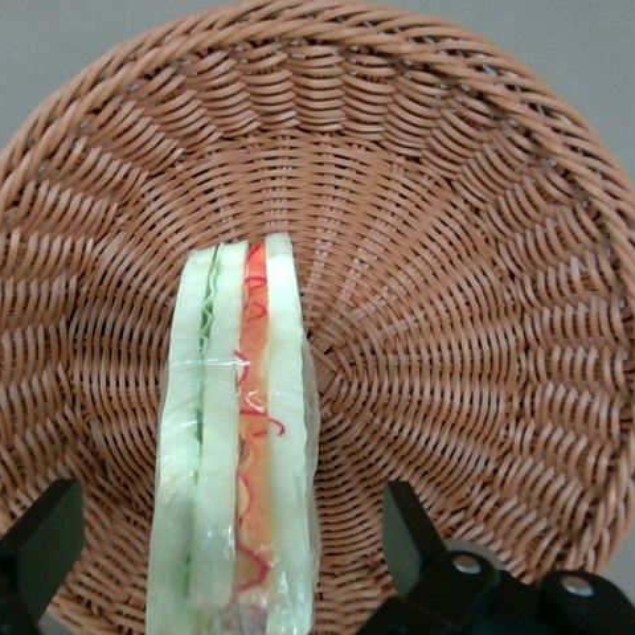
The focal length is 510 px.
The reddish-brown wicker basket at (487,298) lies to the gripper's right.
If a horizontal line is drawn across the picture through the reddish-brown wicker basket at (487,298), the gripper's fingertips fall below it.
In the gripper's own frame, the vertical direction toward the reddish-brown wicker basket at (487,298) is up.
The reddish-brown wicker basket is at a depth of 23.5 cm.
